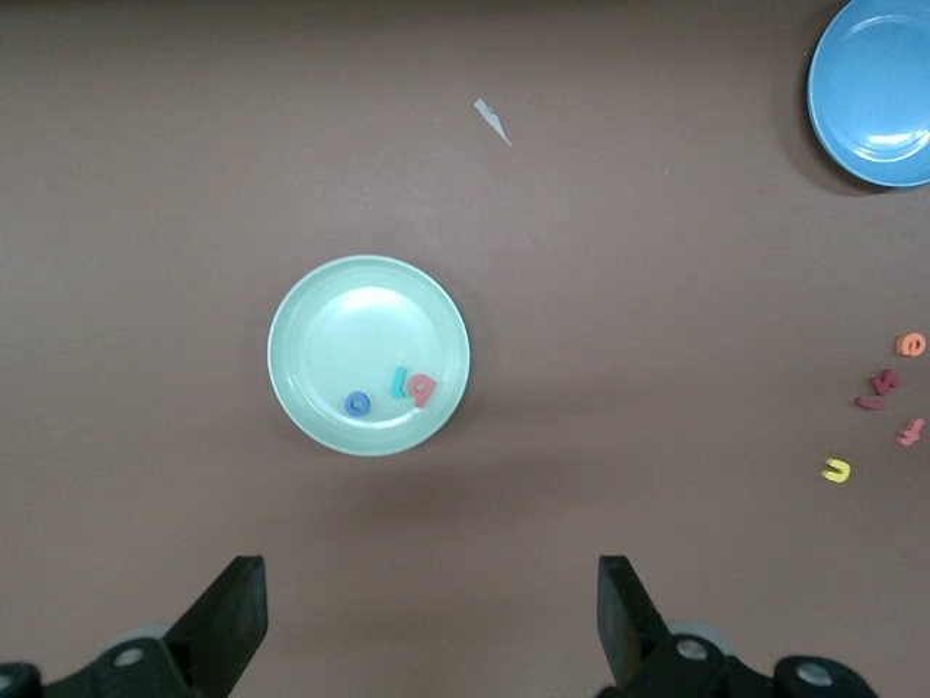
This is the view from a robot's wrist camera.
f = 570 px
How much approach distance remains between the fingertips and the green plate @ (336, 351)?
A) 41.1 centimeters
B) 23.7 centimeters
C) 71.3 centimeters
A

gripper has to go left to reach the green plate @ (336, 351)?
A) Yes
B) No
A

